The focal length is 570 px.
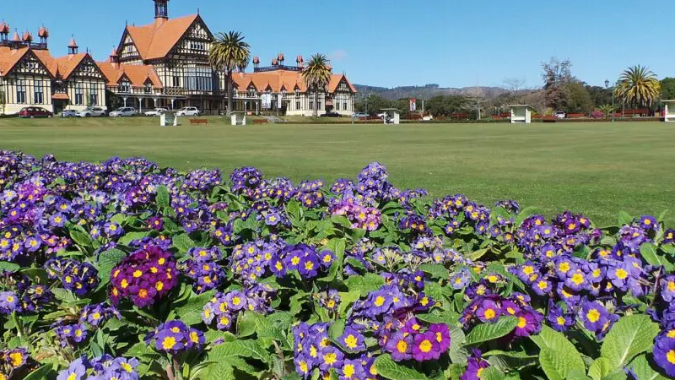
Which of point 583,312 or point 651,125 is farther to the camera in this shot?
point 651,125

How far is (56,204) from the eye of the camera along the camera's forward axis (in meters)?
3.93

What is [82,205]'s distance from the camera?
3.89 m

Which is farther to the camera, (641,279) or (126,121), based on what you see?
(126,121)

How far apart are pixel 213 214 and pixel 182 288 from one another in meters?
1.59

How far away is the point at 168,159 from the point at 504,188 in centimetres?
777

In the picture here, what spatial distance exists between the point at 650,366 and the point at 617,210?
184 inches

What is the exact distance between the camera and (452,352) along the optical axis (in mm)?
1939

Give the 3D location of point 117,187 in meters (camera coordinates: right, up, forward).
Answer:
(-1.89, 0.03, 4.84)

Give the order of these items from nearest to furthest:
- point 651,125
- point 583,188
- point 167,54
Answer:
point 583,188, point 651,125, point 167,54

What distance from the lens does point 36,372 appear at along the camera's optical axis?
204 cm

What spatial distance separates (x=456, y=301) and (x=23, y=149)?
14.8 metres

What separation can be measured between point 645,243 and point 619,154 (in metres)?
12.6

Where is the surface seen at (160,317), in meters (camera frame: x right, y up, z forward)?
(-0.83, -0.59, 2.66)

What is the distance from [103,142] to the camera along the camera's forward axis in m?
19.9

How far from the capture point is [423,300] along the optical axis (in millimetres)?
2159

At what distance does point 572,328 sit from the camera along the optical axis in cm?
207

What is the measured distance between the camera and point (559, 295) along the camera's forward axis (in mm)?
2308

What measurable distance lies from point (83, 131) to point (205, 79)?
143 feet

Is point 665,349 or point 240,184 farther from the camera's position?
point 240,184

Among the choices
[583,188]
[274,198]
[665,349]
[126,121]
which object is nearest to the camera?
[665,349]

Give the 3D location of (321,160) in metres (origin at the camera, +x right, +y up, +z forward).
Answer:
(-0.36, 0.66, 12.43)

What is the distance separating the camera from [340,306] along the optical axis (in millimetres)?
2518
